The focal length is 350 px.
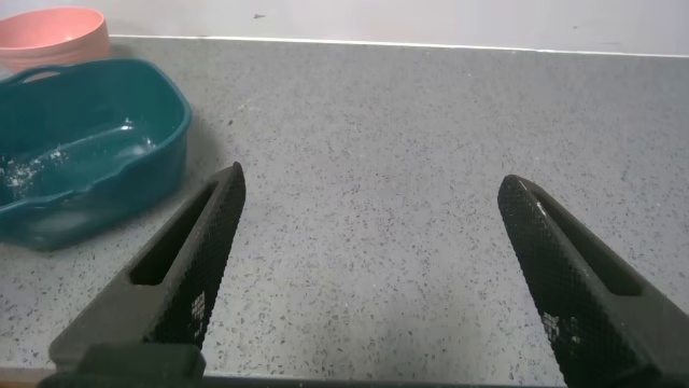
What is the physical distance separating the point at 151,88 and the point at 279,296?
28.8 centimetres

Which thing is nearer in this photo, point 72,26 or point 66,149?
point 66,149

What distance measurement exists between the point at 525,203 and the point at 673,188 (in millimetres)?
405

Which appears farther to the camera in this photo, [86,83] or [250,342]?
[86,83]

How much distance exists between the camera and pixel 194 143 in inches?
16.37

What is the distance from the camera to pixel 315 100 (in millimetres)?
486

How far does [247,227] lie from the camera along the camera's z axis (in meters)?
0.33

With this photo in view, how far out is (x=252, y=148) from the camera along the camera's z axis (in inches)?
16.17

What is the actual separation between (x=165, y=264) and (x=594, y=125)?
53.9 centimetres

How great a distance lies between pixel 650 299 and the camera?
0.233ft

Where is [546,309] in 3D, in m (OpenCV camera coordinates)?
(0.054, 0.029, 0.091)

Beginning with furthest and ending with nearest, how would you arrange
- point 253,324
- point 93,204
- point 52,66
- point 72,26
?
point 72,26 → point 52,66 → point 93,204 → point 253,324

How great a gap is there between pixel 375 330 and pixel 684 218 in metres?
0.33

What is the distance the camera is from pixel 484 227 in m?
0.33

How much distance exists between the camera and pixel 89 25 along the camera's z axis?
51.2cm

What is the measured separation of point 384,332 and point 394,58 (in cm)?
46.7

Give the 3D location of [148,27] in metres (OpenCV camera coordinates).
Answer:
(-0.344, -0.302, 0.614)

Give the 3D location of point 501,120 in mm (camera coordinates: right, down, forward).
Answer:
(210, -103, 460)

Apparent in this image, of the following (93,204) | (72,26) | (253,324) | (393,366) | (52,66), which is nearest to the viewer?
(393,366)

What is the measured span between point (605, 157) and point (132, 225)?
1.703 ft

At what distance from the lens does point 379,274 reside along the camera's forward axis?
295mm

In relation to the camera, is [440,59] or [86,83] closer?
[86,83]

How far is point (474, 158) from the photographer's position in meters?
0.40
